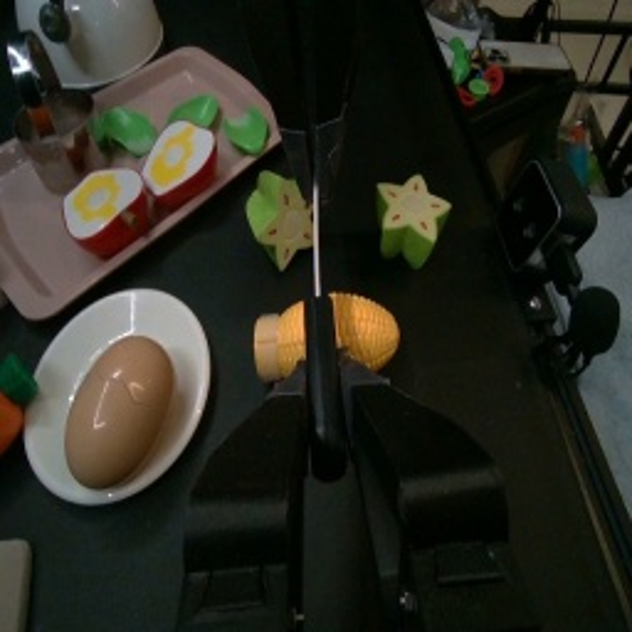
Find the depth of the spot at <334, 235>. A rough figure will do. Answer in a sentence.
I'd say 278 mm.
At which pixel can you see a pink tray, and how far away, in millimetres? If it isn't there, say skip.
<62, 260>, 264 mm
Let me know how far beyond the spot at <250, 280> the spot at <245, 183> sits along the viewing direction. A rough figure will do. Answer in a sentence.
The spot at <245, 183> is farther by 41 mm.
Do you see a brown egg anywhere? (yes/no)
Yes.
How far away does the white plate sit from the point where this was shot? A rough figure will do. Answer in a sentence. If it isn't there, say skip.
The depth is 223 mm.
